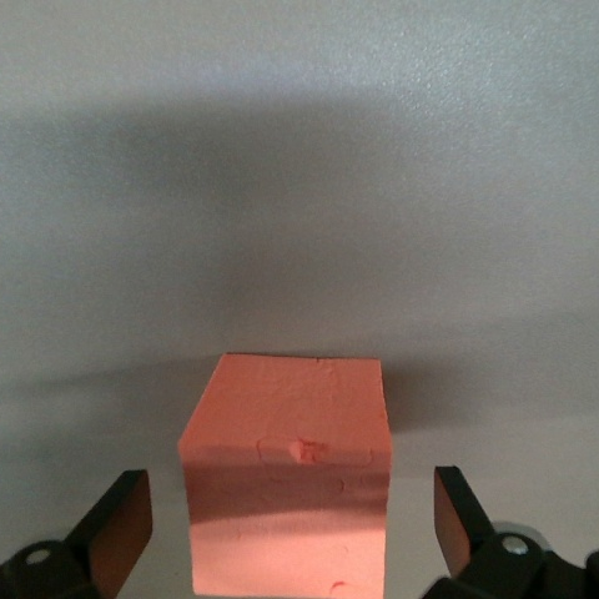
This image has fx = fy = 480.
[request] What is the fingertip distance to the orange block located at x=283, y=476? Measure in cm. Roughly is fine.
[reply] Roughly 3 cm
